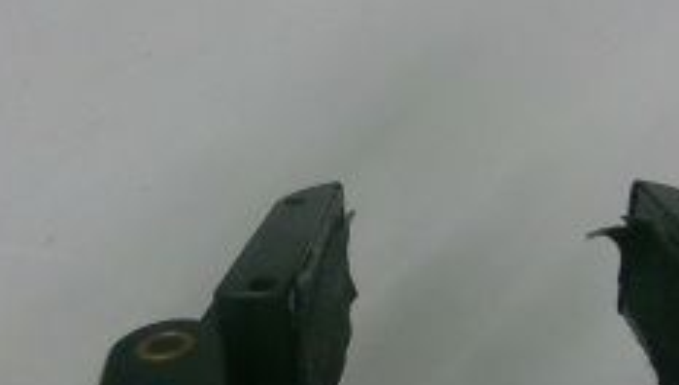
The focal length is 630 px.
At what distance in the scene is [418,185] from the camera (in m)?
0.17

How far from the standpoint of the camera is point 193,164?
0.611 feet

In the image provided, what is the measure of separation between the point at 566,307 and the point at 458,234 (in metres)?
0.03

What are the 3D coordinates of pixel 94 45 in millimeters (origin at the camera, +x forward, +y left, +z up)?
(202, 70, 42)

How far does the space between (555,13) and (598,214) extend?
0.06 meters

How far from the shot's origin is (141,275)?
0.18 m

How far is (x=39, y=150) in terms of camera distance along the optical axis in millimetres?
197

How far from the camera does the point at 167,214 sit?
0.18 metres

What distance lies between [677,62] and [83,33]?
0.563ft

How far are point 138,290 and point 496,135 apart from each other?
106 mm

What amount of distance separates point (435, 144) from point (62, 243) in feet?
0.35

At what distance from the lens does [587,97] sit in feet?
0.55

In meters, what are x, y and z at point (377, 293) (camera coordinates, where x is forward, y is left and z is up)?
(0.167, -0.010, -0.027)

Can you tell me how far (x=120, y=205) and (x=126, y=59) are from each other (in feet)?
0.14

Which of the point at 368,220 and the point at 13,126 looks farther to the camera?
the point at 13,126

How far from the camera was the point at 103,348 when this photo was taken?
178 millimetres

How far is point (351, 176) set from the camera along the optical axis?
176mm

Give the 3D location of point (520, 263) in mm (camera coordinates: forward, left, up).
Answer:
(161, -48, -19)

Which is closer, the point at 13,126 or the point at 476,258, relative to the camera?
the point at 476,258

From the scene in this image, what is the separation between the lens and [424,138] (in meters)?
0.17
